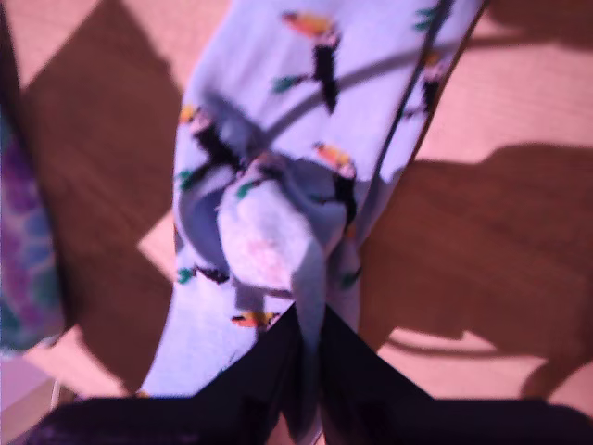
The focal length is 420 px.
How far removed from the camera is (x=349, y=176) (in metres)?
0.14

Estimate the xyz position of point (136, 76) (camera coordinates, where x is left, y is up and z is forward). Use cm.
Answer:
(6.6, 5.9, 16.9)

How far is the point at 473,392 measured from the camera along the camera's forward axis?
16.0 centimetres

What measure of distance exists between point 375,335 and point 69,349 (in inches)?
6.44

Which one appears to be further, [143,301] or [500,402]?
[143,301]

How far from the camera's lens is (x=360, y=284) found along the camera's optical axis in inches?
6.40

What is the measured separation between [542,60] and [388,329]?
0.10 m

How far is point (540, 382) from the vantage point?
0.15m

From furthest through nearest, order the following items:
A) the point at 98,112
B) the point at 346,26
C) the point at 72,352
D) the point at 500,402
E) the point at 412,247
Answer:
the point at 72,352
the point at 98,112
the point at 412,247
the point at 346,26
the point at 500,402

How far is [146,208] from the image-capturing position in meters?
0.18

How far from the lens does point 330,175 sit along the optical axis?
139mm

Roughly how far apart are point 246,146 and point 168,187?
0.06 metres

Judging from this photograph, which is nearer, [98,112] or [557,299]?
[557,299]

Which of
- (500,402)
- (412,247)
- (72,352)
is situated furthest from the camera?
(72,352)

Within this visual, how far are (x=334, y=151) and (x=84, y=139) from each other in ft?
0.38

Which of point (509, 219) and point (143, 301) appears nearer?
point (509, 219)

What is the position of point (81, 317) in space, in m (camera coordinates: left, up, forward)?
(0.113, -0.047, 0.214)

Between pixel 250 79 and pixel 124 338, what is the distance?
14.7 cm

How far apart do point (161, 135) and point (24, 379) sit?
17.6 cm

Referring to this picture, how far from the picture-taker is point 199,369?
0.510 ft

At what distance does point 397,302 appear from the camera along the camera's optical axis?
16.0 centimetres

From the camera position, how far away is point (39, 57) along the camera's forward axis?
0.593 feet

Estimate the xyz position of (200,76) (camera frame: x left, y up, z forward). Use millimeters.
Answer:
(31, 45, 129)
